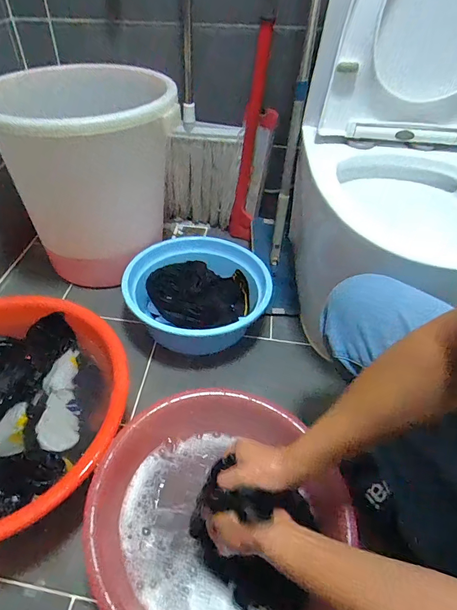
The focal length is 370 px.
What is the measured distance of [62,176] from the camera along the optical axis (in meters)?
1.16

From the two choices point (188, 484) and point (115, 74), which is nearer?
point (188, 484)

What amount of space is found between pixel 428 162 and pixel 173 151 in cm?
74.8

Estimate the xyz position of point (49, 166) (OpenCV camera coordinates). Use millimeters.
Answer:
(-575, -438, 1126)

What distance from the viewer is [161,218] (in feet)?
4.63

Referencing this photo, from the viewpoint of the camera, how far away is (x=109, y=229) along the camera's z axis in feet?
4.42

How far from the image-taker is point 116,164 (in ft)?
3.93

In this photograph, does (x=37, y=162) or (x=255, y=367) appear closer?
(x=255, y=367)

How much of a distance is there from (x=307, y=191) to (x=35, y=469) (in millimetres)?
866

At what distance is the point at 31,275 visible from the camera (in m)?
1.05

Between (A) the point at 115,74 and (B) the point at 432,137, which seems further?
(A) the point at 115,74

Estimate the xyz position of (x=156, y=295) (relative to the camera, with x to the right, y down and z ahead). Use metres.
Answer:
(-0.195, -0.023, 0.951)

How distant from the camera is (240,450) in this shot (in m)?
0.49

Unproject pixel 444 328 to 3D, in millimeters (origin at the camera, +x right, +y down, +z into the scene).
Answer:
(217, 25, 398)

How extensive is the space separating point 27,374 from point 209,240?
0.61 meters

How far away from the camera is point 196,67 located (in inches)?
45.84

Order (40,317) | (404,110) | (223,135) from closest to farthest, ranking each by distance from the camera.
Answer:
(40,317)
(404,110)
(223,135)

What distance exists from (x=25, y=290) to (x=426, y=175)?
1107 millimetres

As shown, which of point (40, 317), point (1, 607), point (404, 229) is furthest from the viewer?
point (404, 229)

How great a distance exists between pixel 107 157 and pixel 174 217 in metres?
0.33

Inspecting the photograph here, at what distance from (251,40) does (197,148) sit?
32.1 cm

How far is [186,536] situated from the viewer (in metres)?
0.57

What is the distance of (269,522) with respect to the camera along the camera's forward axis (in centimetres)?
43.9
